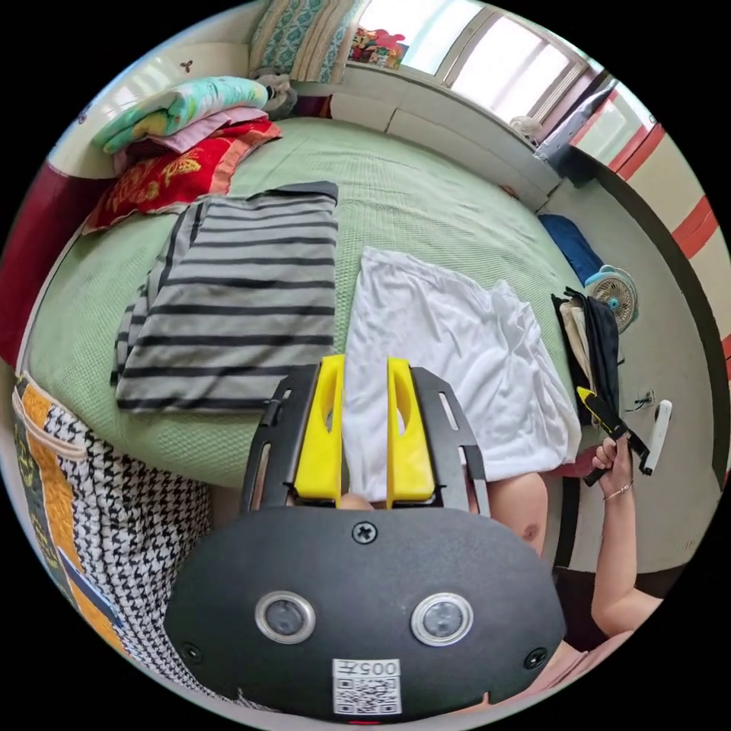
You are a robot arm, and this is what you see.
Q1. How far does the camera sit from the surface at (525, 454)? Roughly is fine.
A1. 29 centimeters

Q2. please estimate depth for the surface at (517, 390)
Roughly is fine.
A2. 33 centimeters

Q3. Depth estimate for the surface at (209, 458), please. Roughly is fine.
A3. 20 centimeters

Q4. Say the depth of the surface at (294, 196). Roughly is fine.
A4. 29 centimeters

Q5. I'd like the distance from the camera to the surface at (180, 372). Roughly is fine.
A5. 19 centimeters

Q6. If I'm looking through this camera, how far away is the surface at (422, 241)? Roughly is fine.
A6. 38 centimeters

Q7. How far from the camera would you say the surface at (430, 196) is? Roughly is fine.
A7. 50 centimeters

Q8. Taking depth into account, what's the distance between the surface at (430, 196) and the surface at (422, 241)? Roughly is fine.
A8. 30 centimeters

